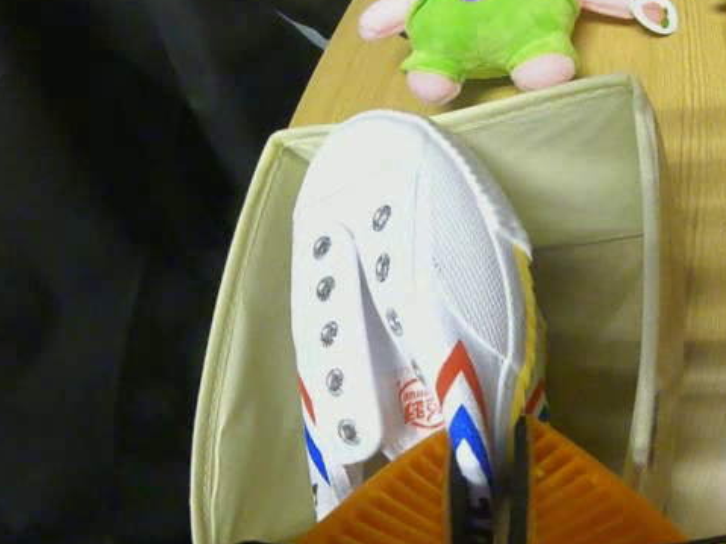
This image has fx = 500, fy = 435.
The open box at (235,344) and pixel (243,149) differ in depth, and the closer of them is the open box at (235,344).
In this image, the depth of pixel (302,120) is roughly 61 centimeters.
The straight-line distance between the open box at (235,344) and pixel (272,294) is 4 centimeters.
